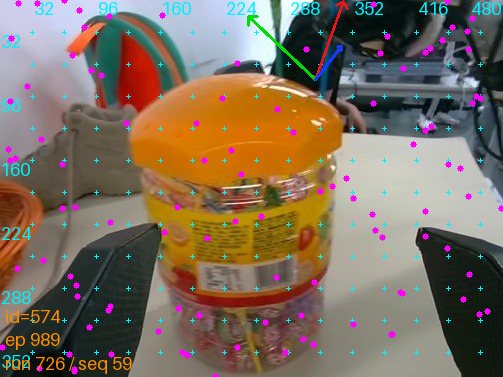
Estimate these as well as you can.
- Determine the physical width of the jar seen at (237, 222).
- about 0.124 m
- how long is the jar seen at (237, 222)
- about 0.214 m
